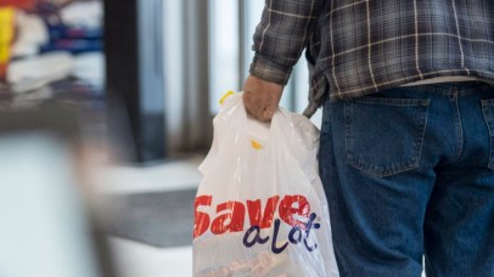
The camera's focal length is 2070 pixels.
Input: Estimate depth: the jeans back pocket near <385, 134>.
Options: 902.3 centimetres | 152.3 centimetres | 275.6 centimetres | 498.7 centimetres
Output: 498.7 centimetres
